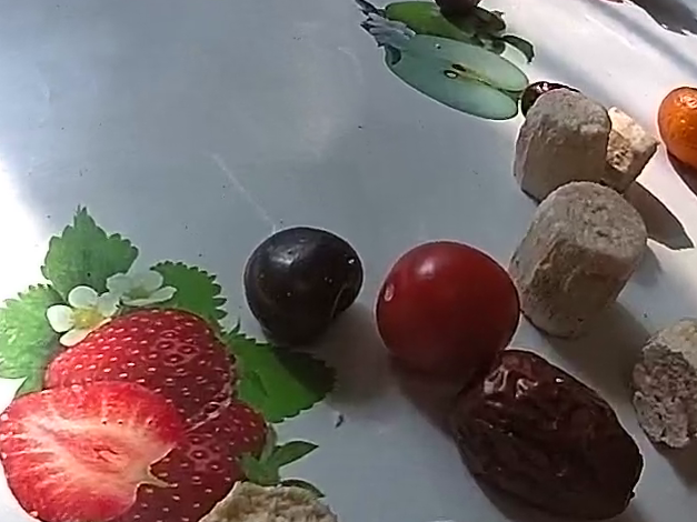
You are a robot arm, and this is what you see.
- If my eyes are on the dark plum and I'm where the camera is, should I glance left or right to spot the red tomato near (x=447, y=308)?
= right
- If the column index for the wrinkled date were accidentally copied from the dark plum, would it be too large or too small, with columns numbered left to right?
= too small
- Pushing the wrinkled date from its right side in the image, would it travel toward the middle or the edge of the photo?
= the middle
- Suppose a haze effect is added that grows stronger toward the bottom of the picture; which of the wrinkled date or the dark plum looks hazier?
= the wrinkled date
